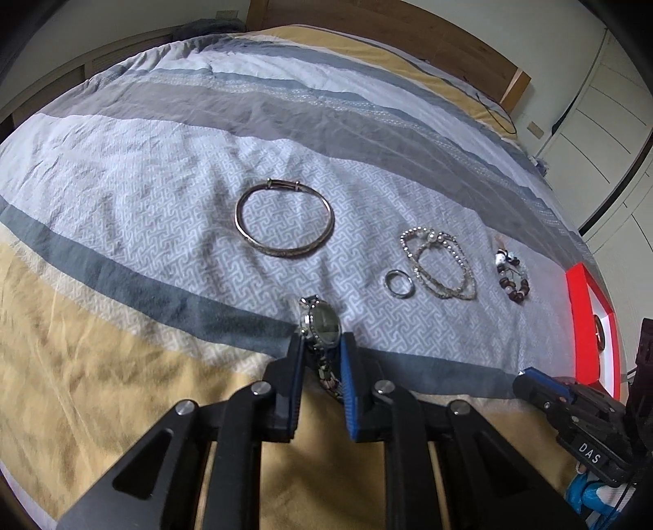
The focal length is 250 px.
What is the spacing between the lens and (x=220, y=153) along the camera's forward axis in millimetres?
192

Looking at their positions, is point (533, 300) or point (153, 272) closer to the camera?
point (153, 272)

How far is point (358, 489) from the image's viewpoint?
9.0cm

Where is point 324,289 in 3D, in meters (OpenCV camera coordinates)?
(0.001, 0.009, 0.149)

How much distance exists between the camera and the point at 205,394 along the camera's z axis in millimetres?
101

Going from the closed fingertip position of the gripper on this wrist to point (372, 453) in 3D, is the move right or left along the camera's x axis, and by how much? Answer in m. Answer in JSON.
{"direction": "right", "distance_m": 0.025}

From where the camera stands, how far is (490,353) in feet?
0.502

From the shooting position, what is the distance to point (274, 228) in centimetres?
16.3

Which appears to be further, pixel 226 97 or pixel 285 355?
pixel 226 97

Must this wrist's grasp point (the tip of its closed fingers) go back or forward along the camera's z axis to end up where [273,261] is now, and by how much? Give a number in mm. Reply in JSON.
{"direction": "forward", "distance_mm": 20}

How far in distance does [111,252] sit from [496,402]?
0.283m

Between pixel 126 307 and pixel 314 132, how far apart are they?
25.0 cm

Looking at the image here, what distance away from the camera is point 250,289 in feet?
0.445

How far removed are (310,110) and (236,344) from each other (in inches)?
12.23

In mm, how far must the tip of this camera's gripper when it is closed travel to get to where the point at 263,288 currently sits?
43

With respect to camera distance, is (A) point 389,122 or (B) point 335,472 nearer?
(B) point 335,472

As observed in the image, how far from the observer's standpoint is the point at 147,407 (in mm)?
86

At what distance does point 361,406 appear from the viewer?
0.234 feet

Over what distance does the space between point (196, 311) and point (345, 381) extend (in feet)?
0.280

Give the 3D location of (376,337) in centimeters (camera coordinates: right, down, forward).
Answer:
(3.1, 3.7, 14.0)

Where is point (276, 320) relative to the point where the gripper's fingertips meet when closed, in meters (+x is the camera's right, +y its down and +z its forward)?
(-0.025, -0.010, 0.001)

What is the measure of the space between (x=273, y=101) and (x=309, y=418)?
370 mm

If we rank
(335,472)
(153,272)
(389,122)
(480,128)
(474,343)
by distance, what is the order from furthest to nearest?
(480,128) > (389,122) > (474,343) > (153,272) > (335,472)

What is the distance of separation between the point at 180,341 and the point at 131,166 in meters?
0.170

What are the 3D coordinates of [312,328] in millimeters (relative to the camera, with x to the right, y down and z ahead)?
(-5, 24, 112)

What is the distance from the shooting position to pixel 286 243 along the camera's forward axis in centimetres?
15.9

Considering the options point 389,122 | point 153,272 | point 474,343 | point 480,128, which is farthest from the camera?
point 480,128
